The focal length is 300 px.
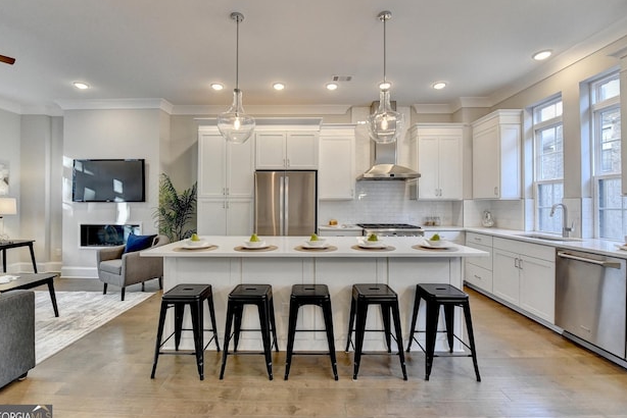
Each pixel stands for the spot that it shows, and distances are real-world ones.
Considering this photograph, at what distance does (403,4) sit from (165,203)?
14.3ft

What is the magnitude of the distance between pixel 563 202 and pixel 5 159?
8292mm

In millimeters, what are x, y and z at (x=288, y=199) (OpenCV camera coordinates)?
(-377, -147, 4540)

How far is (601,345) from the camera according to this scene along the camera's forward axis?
245 cm

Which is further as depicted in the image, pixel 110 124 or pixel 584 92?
pixel 110 124

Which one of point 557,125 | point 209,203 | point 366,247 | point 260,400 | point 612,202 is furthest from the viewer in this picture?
point 209,203

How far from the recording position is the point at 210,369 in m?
2.30

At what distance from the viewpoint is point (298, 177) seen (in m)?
4.55

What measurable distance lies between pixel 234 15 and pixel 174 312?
105 inches

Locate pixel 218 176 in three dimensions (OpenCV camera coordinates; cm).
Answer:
(-149, -50, 472)

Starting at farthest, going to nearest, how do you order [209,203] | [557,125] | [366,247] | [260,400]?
1. [209,203]
2. [557,125]
3. [366,247]
4. [260,400]

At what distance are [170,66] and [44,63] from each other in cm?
148

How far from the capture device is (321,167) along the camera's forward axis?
16.1ft

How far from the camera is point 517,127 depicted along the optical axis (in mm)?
4203

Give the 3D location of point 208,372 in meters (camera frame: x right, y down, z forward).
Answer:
(-0.78, 1.23, 2.26)

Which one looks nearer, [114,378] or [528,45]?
[114,378]

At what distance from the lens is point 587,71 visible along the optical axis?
3173 mm

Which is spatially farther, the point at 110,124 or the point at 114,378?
the point at 110,124

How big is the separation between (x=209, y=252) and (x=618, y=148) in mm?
4003

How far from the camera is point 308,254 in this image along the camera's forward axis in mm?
2302

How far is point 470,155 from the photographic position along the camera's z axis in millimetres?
4912

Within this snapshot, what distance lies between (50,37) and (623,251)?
5.55 metres

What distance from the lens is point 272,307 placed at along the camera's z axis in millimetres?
2444
